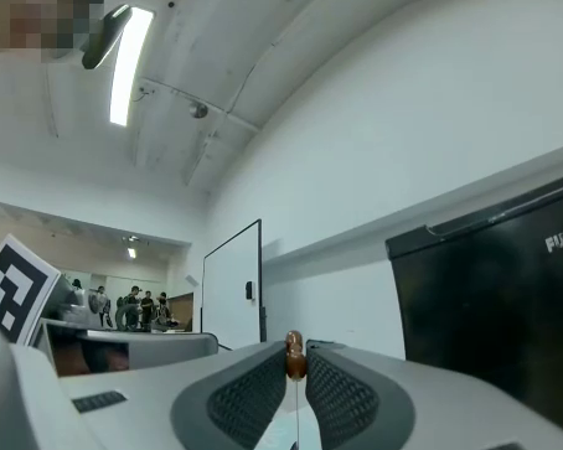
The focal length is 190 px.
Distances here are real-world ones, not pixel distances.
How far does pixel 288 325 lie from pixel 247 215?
3.397ft

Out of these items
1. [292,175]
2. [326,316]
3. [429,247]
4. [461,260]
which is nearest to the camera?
[461,260]

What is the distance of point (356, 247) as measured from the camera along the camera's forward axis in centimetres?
96.0

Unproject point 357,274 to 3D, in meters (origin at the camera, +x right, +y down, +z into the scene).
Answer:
(0.402, 0.257, 0.913)

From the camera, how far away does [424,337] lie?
0.156 m

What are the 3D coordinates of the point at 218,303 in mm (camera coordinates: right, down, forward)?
(-551, 664, 1496)

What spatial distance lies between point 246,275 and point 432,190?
1.127 m

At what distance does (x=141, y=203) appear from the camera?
2.494 meters

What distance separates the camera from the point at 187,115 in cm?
208.8

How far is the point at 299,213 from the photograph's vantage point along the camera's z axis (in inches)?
46.07

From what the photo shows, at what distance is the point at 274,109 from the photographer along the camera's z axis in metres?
1.870

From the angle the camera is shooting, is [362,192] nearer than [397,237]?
No

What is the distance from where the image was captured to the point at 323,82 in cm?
134.3

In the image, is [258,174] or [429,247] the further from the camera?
[258,174]

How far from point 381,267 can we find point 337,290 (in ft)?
0.947

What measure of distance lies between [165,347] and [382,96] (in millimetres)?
1282

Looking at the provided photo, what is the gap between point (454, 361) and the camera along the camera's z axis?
0.393 ft

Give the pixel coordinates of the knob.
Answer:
(295,357)
